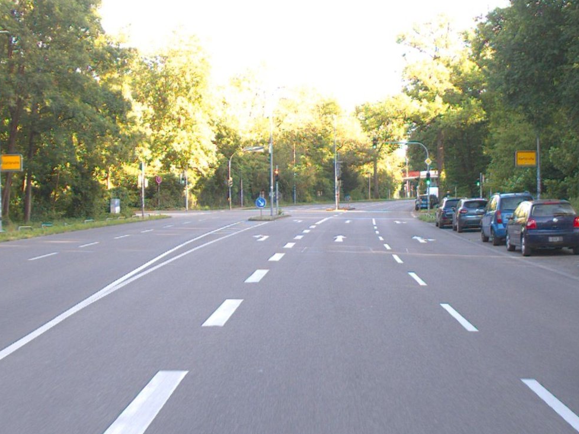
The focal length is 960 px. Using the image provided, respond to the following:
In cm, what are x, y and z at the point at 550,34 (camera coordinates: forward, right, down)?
(4127, 1141, -759)

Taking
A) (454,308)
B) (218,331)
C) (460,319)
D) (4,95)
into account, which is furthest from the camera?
(4,95)

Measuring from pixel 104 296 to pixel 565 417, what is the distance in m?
9.41

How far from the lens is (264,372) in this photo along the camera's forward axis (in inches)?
338

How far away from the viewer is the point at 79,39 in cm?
4834

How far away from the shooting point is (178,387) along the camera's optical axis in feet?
25.7

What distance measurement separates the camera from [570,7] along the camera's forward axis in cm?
3857

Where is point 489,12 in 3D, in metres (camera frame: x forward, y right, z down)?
(46.94, 9.93, -9.70)

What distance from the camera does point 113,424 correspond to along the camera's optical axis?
6.53 meters

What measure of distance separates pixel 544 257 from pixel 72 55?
29.8 metres

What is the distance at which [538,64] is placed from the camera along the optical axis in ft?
132

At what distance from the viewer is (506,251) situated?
2774cm

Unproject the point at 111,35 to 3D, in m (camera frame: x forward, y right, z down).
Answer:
(54.62, -10.10, -9.84)

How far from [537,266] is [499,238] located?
9.95 metres

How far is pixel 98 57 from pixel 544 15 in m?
26.2

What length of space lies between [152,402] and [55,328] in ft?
14.4

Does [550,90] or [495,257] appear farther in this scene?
[550,90]

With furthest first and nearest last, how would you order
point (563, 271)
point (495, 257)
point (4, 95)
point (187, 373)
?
point (4, 95), point (495, 257), point (563, 271), point (187, 373)

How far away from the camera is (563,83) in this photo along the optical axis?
4022cm

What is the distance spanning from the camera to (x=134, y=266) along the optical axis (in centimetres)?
2112

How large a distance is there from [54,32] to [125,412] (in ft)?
158

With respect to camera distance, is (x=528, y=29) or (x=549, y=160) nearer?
(x=528, y=29)

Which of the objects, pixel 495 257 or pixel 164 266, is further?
pixel 495 257
